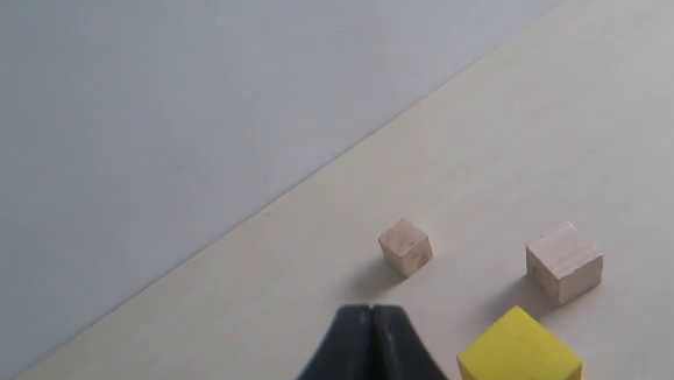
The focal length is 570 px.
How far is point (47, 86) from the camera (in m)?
0.515
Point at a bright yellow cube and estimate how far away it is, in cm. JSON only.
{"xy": [520, 373], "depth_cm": 38.4}
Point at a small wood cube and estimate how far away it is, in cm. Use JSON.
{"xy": [404, 244], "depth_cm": 60.1}
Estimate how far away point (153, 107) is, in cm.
58.3
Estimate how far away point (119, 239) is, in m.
0.642
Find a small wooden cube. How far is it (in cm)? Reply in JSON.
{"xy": [565, 261], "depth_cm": 53.5}
